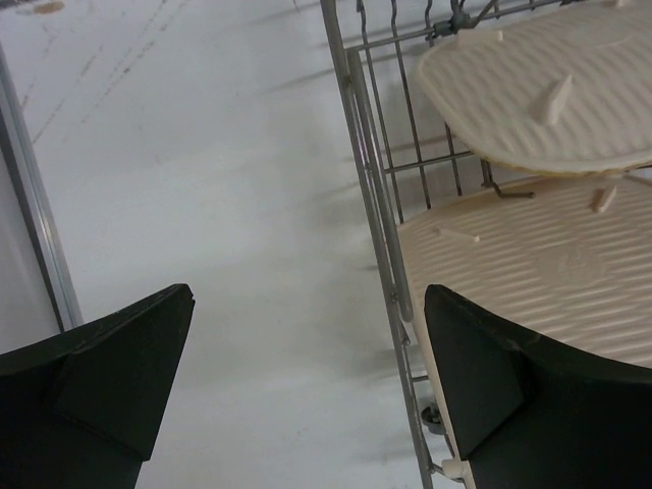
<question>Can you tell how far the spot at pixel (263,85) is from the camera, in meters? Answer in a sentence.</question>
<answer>From the lens, the spot at pixel (263,85) is about 0.381 m away.</answer>
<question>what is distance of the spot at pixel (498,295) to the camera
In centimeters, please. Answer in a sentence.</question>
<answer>The camera sees the spot at pixel (498,295) at a depth of 25.2 cm.</answer>
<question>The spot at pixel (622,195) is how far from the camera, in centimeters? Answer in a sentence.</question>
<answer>From the viewpoint of this photo, the spot at pixel (622,195) is 29.0 cm away.</answer>
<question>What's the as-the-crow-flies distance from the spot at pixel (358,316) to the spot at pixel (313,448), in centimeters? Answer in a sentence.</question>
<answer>The spot at pixel (358,316) and the spot at pixel (313,448) sit about 15.4 cm from each other.</answer>
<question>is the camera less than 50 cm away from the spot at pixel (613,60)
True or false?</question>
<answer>true</answer>
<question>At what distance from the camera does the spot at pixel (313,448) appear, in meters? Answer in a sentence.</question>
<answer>From the lens, the spot at pixel (313,448) is about 0.424 m away.</answer>
